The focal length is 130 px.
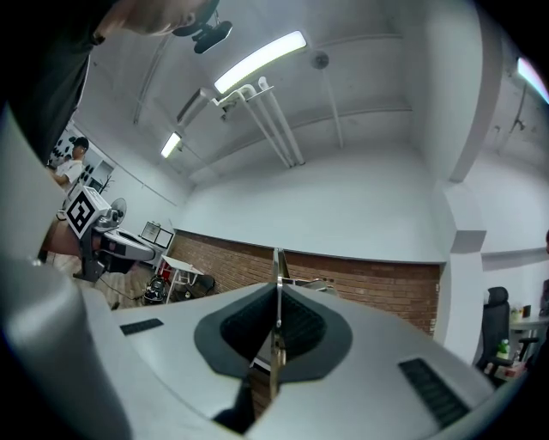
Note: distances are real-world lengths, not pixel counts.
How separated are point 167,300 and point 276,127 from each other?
303.4cm

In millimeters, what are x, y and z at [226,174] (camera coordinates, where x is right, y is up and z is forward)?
(-1325, 1228, 3181)

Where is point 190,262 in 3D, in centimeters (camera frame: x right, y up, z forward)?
(-183.1, -88.5, 238.8)

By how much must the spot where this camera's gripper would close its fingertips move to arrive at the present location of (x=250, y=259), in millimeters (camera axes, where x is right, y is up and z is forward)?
(-353, -471, 1609)

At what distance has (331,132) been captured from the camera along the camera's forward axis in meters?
1.61

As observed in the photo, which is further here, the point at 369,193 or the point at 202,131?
the point at 202,131

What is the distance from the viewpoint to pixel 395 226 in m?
0.94

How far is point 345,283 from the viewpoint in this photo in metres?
1.06

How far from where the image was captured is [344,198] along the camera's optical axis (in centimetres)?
133.8

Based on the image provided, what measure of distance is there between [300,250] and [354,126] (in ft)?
5.96

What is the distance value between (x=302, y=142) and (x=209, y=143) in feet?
6.51

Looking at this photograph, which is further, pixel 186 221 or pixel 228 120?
pixel 186 221

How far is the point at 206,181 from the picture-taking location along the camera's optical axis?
3.70m

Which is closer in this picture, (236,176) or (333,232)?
(333,232)

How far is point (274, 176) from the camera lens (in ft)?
6.91

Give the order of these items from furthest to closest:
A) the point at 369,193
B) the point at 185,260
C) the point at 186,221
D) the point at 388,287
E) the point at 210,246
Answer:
the point at 186,221
the point at 185,260
the point at 210,246
the point at 369,193
the point at 388,287

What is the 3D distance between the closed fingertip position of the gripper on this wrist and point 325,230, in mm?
1276

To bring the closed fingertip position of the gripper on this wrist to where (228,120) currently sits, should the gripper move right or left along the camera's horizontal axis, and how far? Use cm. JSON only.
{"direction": "left", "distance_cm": 68.0}

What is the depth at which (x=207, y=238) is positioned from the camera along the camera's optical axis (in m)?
2.46

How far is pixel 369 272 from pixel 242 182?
8.185 ft

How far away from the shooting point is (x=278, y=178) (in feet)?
6.65

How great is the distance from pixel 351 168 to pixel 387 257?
115.0 cm

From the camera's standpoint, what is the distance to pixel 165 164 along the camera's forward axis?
325.7 cm

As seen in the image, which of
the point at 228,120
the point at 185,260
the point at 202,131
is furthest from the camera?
the point at 185,260

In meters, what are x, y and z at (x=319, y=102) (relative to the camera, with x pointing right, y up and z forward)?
(0.600, 1.643, 1.390)

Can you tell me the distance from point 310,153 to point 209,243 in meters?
2.45

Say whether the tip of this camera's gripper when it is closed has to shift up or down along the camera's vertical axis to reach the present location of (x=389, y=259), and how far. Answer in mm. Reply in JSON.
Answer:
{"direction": "down", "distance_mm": 269}
